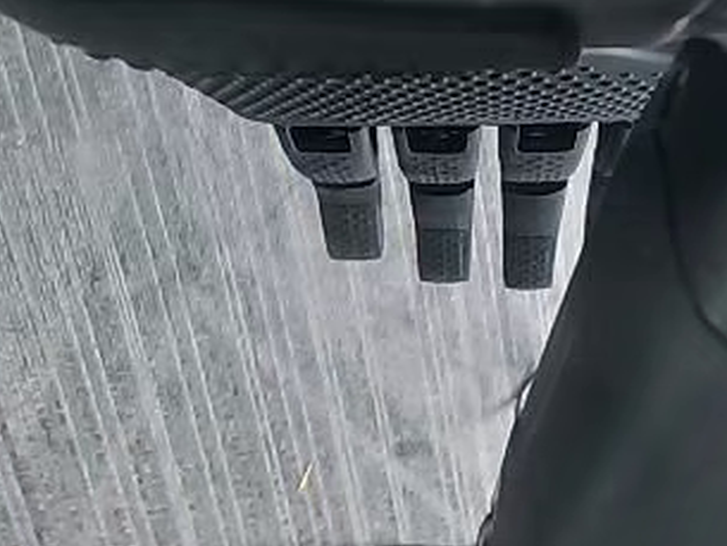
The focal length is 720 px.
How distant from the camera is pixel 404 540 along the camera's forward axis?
758 millimetres

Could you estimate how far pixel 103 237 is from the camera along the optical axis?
2.003 ft

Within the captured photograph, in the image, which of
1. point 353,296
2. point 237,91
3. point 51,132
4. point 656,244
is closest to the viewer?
point 656,244

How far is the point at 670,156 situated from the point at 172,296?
1.977 ft

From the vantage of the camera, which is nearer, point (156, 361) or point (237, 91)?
point (237, 91)

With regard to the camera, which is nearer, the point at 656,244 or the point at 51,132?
the point at 656,244

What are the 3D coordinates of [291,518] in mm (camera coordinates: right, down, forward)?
(-63, 228, 704)

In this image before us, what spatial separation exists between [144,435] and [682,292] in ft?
2.07

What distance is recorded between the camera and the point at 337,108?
107mm

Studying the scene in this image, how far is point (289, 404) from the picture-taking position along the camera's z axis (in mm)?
687

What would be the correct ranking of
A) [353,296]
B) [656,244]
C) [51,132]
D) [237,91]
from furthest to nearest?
[353,296] → [51,132] → [237,91] → [656,244]

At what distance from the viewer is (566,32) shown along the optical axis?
2.26 inches

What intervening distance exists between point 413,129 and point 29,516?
58.9 cm

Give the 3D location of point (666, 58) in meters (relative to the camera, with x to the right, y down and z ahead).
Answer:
(0.029, -0.020, 0.064)

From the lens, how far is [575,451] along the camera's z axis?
0.226ft

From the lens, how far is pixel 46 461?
618mm

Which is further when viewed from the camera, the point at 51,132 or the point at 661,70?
the point at 51,132

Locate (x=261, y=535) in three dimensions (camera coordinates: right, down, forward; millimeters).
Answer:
(-89, 239, 695)

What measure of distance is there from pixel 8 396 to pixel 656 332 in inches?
24.29

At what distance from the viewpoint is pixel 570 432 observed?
69mm

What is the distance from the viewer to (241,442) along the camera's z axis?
0.68 metres

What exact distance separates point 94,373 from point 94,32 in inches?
23.27

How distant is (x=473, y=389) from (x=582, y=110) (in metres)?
0.69
